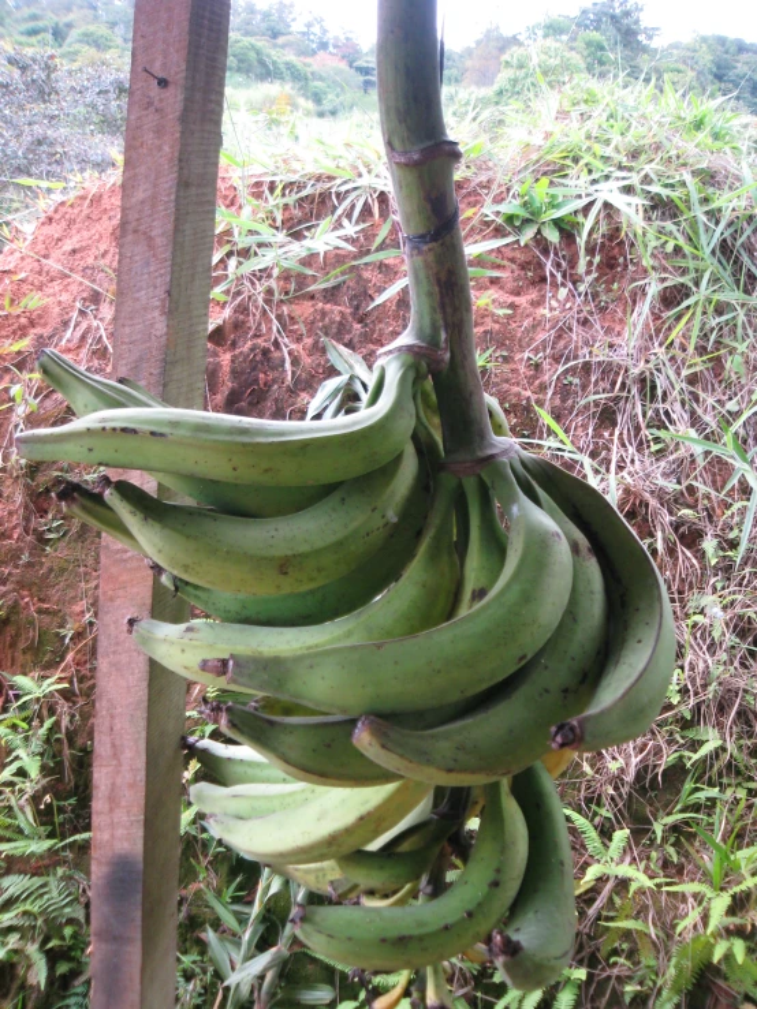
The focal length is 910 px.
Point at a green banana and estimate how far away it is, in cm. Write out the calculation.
Location: (241, 438)
Opposite edges: (19, 452), (410, 430)
Apparent size = √((410 - 19)² + (452 - 430)²) = 392 px
True size ≈ 24.3 cm
Distance = focal length × true size / apparent size = 910 × 24.3 / 392 = 56.4 cm
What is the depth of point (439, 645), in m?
0.550
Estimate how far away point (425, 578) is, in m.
0.631
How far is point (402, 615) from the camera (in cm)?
61.9
